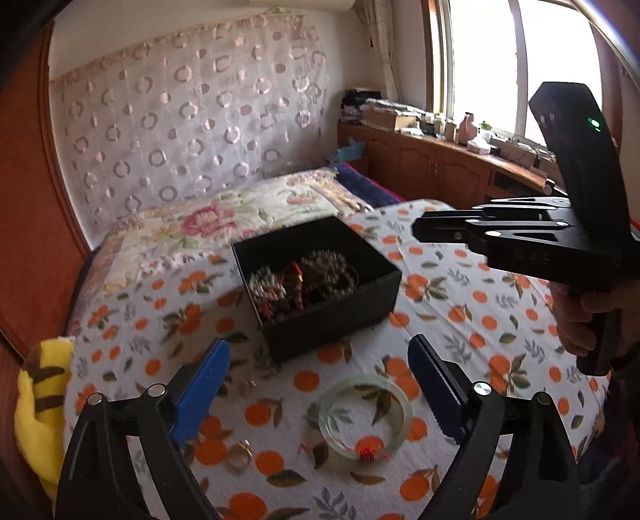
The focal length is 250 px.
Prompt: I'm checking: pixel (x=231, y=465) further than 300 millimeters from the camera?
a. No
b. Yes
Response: a. No

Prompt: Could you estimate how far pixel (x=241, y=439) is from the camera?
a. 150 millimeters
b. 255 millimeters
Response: a. 150 millimeters

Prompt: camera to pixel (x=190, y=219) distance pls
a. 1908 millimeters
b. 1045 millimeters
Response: b. 1045 millimeters

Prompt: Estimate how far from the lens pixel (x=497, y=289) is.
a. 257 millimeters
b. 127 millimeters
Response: a. 257 millimeters

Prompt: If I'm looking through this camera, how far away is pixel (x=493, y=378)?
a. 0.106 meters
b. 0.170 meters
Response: b. 0.170 meters

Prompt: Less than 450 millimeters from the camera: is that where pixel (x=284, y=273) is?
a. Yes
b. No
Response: a. Yes

